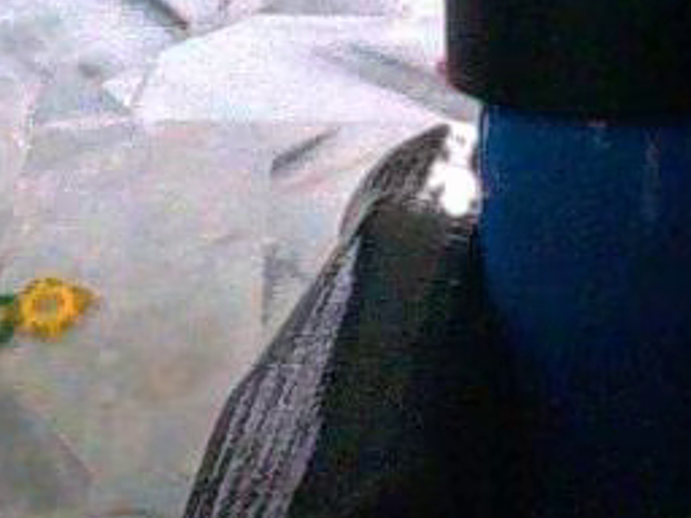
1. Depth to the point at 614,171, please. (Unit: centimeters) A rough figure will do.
6 centimeters.
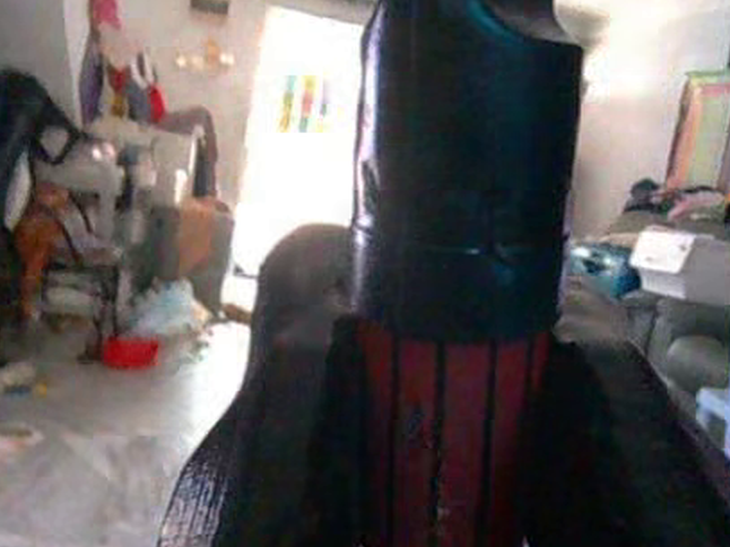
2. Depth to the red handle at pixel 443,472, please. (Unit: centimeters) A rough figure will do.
8 centimeters.
